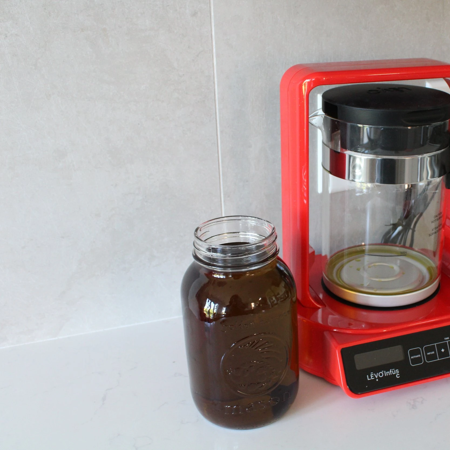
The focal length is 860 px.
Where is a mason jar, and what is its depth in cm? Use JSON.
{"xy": [239, 323], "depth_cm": 69.2}
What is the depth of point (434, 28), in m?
0.863
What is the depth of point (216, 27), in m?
0.783
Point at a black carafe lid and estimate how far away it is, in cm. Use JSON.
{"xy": [387, 104], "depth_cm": 71.4}
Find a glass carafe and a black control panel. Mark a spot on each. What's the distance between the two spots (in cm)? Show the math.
Glass carafe: at (382, 202), depth ≈ 81.4 cm
Black control panel: at (422, 355), depth ≈ 76.1 cm
Gap in the image plane ≈ 14.0 cm
Depth gap = 81.4 − 76.1 = 5.3 cm
Total distance = √(gap in the image plane² + depth gap²) = √(14.0² + 5.3²) = 15.0 cm
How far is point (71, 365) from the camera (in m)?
0.796
